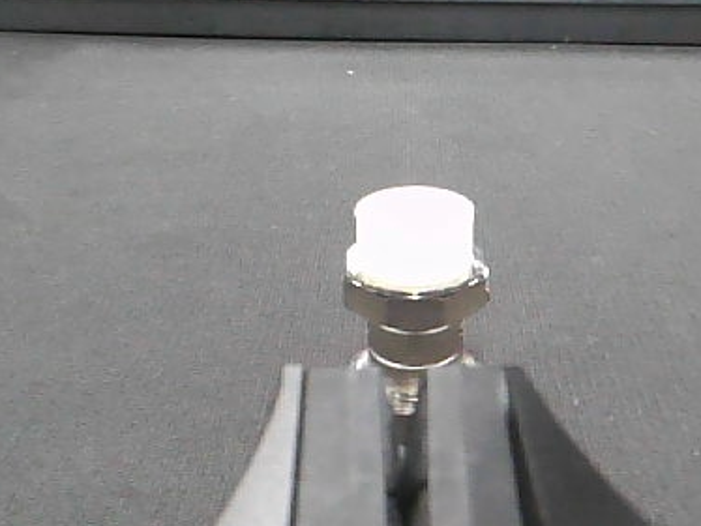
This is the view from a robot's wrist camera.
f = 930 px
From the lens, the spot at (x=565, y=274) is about 46.8 cm away.
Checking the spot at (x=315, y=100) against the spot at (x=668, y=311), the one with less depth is the spot at (x=668, y=311).
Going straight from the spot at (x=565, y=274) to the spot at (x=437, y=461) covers 38.8 cm.
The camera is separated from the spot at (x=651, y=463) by 34.0 cm.
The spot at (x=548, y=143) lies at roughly 63.9 cm from the camera.
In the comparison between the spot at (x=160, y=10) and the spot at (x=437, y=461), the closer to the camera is the spot at (x=437, y=461).
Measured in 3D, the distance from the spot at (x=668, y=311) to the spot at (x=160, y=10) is 61.6 cm.
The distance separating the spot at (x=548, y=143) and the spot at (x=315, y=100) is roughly 19.4 cm.
